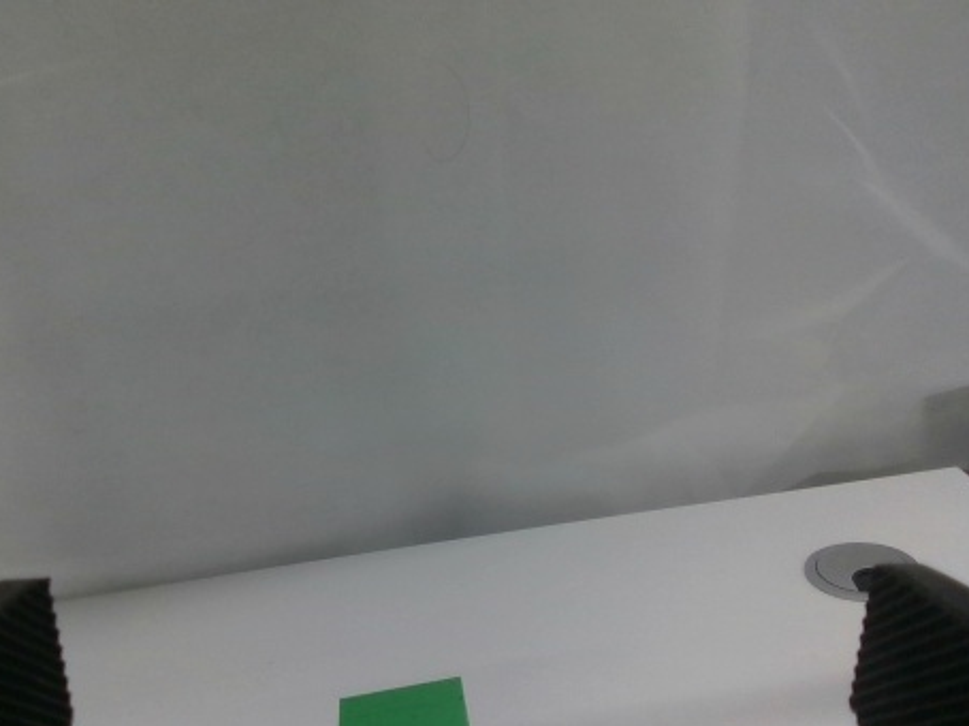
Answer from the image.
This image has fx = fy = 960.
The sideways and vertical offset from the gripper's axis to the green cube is 16 millimeters to the left and 185 millimeters down.
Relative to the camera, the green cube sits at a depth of 383 millimeters.
